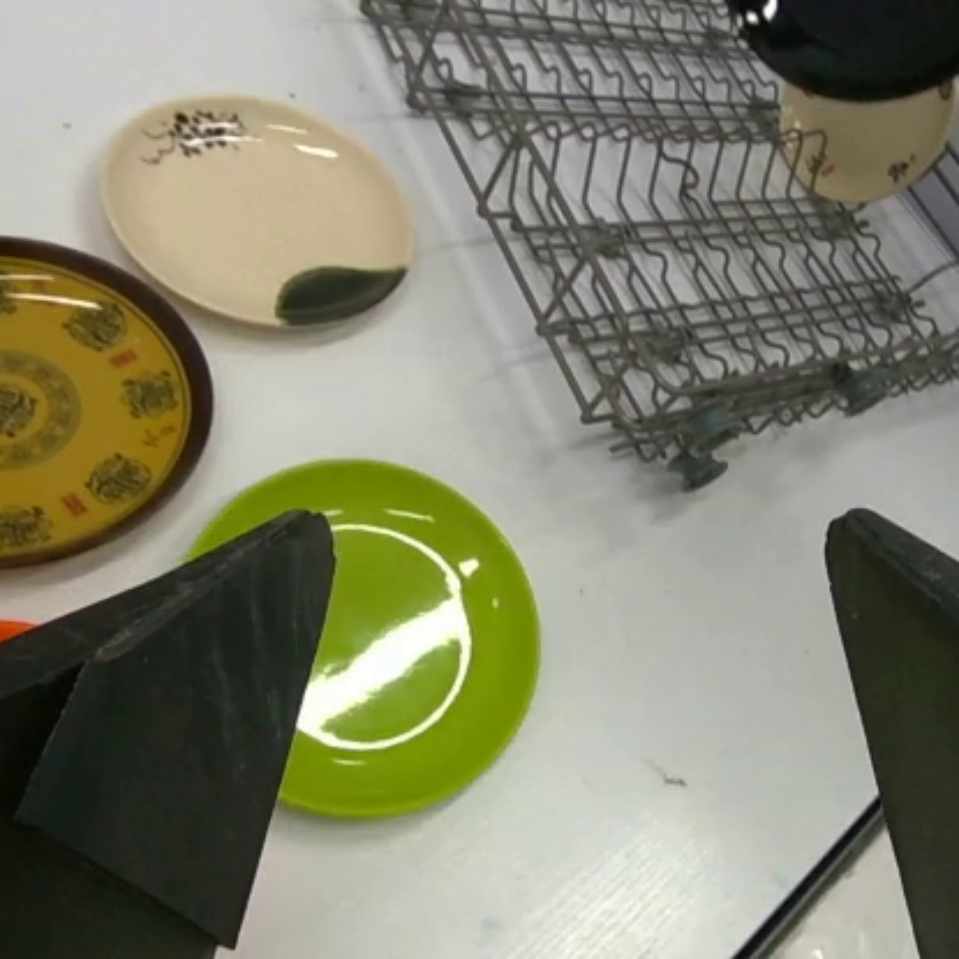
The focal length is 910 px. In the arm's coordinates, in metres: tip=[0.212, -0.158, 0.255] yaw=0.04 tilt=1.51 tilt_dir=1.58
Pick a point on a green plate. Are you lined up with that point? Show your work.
Green plate: pixel (430, 641)
Where the gripper would land if it went straight down: (300, 806)
Error right in the picture: about 0.043 m
Error up in the picture: about 0.073 m
Picture right, in the arm's axes = (cos(yaw), sin(yaw)) = (cos(0.04), sin(0.04)) = (0.999, 0.040)
Picture up, in the arm's axes = (-sin(yaw), cos(yaw)) = (-0.040, 0.999)
Move = error right * picture right + error up * picture up = 0.043 * (0.999, 0.040) + 0.073 * (-0.040, 0.999) = (0.040, 0.075) m
New position = tip + move = (0.212, -0.158) + (0.040, 0.075) = (0.252, -0.083) m
Distance to move = sqrt(0.040^2 + 0.075^2) = 0.085 m
Lined up (within 0.02 m)? 0.085 >= 0.02, so no
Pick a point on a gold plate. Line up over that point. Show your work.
Gold plate: pixel (40, 391)
Where the gripper would land if it went straight down: (300, 806)
Error right in the picture: about -0.131 m
Error up in the picture: about 0.146 m
Picture right, in the arm's axes = (cos(yaw), sin(yaw)) = (cos(0.04), sin(0.04)) = (0.999, 0.040)
Picture up, in the arm's axes = (-sin(yaw), cos(yaw)) = (-0.040, 0.999)
Move = error right * picture right + error up * picture up = -0.131 * (0.999, 0.040) + 0.146 * (-0.040, 0.999) = (-0.137, 0.141) m
New position = tip + move = (0.212, -0.158) + (-0.137, 0.141) = (0.075, -0.017) m
Distance to move = sqrt((-0.137)^2 + 0.141^2) = 0.197 m
Lined up before the move (within 0.02 m)? 0.197 >= 0.02, so no
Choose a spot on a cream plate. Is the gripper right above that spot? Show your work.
Cream plate: pixel (255, 209)
Where the gripper would land if it went straight down: (300, 806)
Error right in the picture: about -0.077 m
Error up in the picture: about 0.280 m
Picture right, in the arm's axes = (cos(yaw), sin(yaw)) = (cos(0.04), sin(0.04)) = (0.999, 0.040)
Picture up, in the arm's axes = (-sin(yaw), cos(yaw)) = (-0.040, 0.999)
Move = error right * picture right + error up * picture up = -0.077 * (0.999, 0.040) + 0.280 * (-0.040, 0.999) = (-0.088, 0.277) m
New position = tip + move = (0.212, -0.158) + (-0.088, 0.277) = (0.124, 0.119) m
Distance to move = sqrt((-0.088)^2 + 0.277^2) = 0.291 m
Lined up (within 0.02 m)? 0.291 >= 0.02, so no
